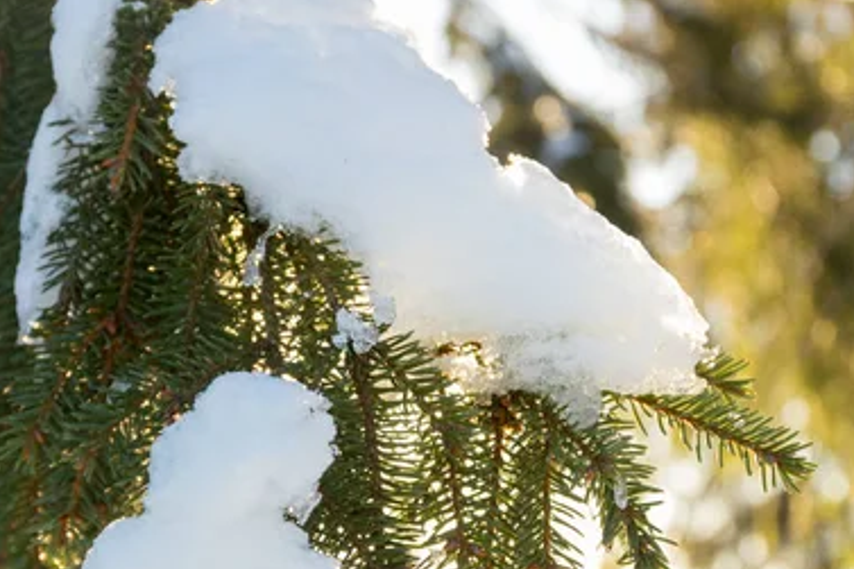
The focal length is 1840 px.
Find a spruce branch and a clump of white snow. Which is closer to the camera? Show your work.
Spruce branch: pixel (726, 427), depth ≈ 81.7 cm
Clump of white snow: pixel (216, 558), depth ≈ 70.4 cm
Comparison: 70.4 < 81.7
Closer to the camera: clump of white snow
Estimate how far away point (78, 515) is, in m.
0.79
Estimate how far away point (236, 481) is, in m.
0.72
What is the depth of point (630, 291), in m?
0.80
